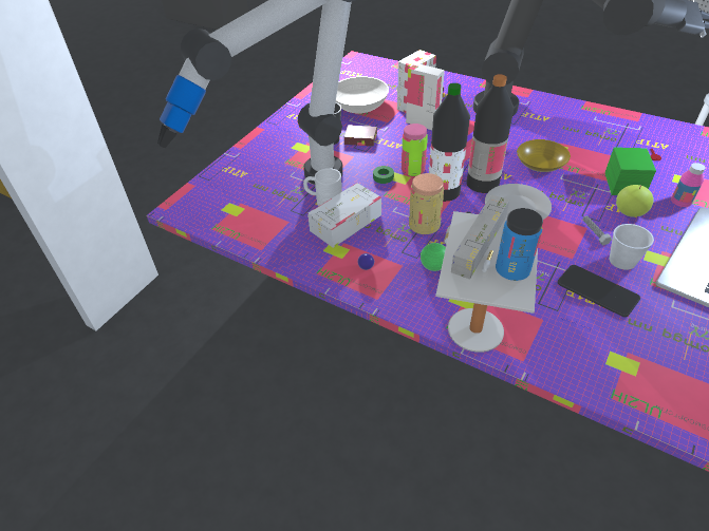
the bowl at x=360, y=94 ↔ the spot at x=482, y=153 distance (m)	0.63
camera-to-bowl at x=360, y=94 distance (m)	1.93
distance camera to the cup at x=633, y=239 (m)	1.35
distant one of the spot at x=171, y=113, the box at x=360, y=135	box at x=360, y=135
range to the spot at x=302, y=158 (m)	1.69
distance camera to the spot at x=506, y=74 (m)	1.70
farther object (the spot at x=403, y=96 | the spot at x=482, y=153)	spot at x=403, y=96
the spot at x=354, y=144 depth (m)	1.73
